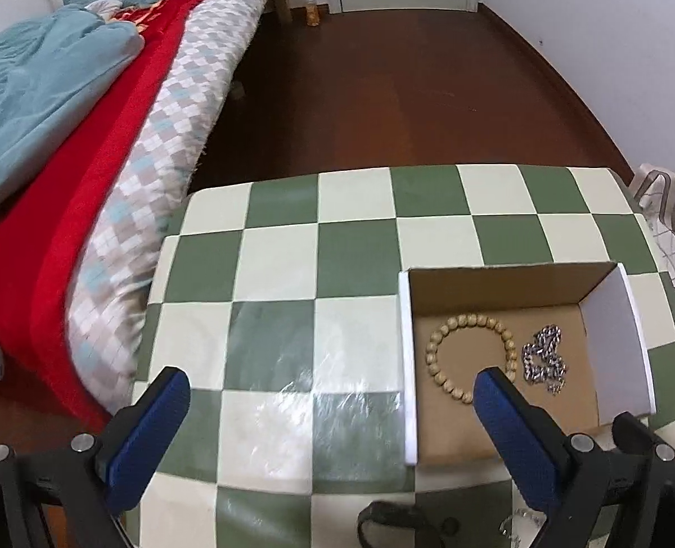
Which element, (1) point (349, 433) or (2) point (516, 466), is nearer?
(2) point (516, 466)

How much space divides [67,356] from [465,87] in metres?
1.449

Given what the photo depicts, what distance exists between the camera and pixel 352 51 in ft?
4.514

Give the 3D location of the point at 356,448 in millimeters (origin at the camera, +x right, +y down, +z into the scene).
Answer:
(14, 130, 234)

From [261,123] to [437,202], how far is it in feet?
3.308

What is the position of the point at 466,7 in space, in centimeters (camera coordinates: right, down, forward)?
(83.5, -168.7, 159.4)

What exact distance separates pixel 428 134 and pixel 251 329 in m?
0.974

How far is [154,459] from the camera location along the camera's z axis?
0.075 meters

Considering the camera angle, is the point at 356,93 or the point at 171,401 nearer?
the point at 171,401

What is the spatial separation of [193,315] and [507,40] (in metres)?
2.017

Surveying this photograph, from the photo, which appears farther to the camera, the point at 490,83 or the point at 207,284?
the point at 490,83

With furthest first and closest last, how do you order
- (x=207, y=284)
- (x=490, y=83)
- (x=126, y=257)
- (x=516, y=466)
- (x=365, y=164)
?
(x=490, y=83) > (x=365, y=164) > (x=126, y=257) > (x=207, y=284) > (x=516, y=466)

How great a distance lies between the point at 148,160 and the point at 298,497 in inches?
17.59

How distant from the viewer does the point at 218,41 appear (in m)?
0.631

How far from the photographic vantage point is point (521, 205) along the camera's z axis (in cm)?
32.1

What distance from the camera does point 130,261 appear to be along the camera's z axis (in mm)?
348

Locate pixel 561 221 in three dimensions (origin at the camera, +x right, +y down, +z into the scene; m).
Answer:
(0.238, -0.054, 0.307)

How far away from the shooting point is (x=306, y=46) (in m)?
1.457

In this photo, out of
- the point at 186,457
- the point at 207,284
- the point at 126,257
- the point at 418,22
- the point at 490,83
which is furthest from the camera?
the point at 418,22

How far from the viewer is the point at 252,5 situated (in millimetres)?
825

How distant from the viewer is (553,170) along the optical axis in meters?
0.341

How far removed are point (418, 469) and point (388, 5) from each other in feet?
7.535

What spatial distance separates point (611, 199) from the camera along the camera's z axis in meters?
0.314
